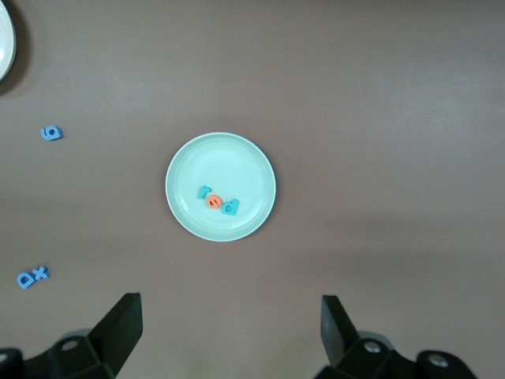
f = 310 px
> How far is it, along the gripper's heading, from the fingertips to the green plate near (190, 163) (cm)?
40.6
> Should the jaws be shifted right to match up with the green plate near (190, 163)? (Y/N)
N
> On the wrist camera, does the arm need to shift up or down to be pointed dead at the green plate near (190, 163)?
up
